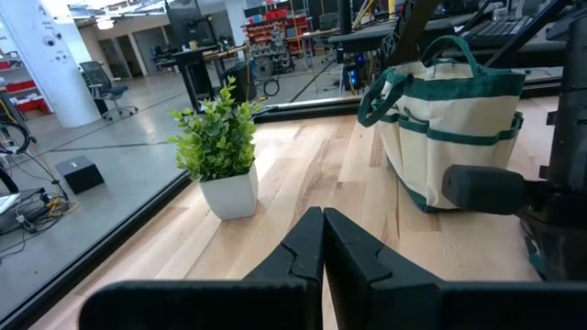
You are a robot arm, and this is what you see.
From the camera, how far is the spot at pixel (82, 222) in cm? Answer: Close to 196.3 cm.
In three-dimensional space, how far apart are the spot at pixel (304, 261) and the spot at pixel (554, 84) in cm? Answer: Just about 72.3 cm.
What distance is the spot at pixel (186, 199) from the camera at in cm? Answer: Depth: 45.8 cm.
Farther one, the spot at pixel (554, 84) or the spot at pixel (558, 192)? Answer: It would be the spot at pixel (554, 84).
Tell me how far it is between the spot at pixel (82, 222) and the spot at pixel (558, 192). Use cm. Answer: Estimated: 241.3 cm.
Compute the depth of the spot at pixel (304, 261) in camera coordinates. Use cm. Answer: I'd say 6.5 cm.
